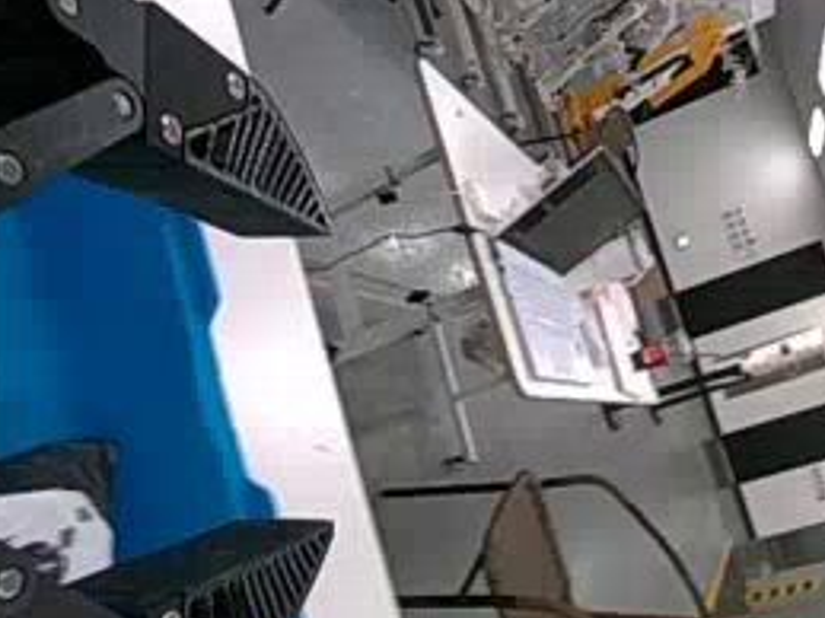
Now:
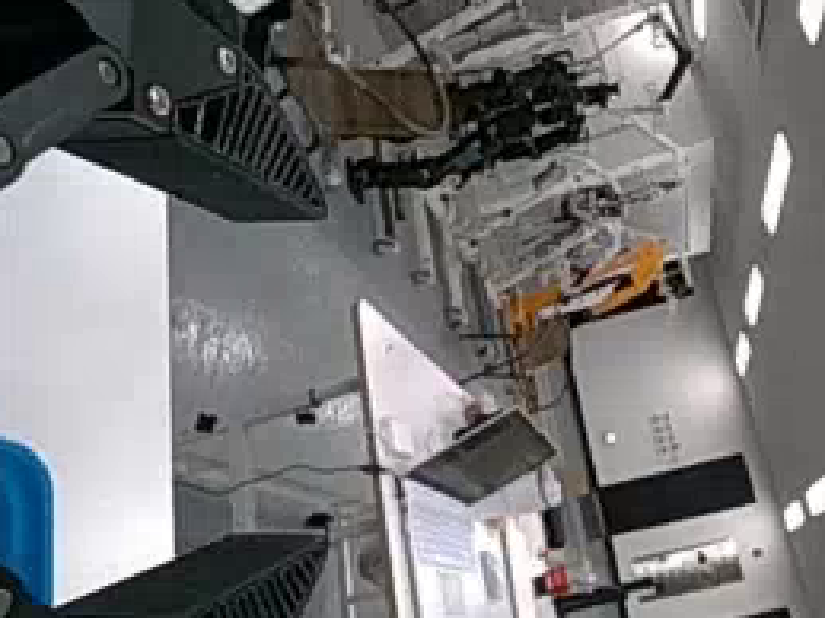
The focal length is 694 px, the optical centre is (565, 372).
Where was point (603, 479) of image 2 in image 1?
[679, 283]
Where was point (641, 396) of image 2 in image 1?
[711, 193]
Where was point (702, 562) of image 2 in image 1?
[786, 354]
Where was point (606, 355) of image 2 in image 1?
[672, 152]
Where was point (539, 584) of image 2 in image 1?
[637, 359]
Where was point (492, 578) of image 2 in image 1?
[593, 346]
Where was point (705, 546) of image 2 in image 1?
[788, 338]
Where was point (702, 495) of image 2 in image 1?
[781, 288]
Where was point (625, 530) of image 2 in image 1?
[706, 332]
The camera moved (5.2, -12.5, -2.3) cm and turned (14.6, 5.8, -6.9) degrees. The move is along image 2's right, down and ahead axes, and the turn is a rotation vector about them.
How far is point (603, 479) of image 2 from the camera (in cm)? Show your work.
Same point in image 1: (679, 283)
Lens distortion: small
Without the rotation = (679, 283) rotated by (-14.6, -5.8, 6.9) degrees = (607, 471)
Parallax in y = 471 - 479 = -8 px, too small to triangulate
Depth by eye ~ 843.2 cm
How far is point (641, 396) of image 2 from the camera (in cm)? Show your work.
Same point in image 1: (711, 193)
Lens distortion: small
Without the rotation = (711, 193) rotated by (-14.6, -5.8, 6.9) degrees = (645, 388)
Parallax in y = 388 - 396 = -8 px, too small to triangulate
Depth by eye ~ 835.9 cm
